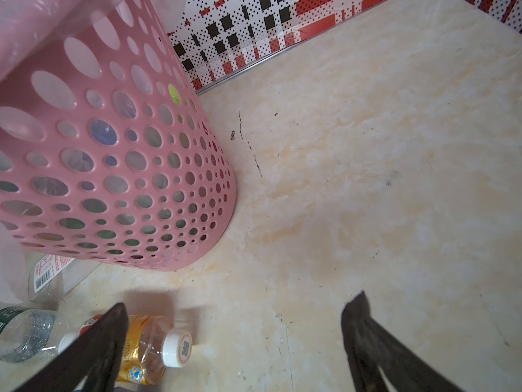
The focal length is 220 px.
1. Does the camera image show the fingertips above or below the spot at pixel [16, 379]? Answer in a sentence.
In the camera image, the fingertips are above the spot at pixel [16, 379].
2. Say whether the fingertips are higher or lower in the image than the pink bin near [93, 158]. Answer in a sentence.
The fingertips are lower in the image.
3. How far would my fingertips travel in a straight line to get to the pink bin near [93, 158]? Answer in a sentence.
The separation between the fingertips and the pink bin near [93, 158] measures 4.5 in.
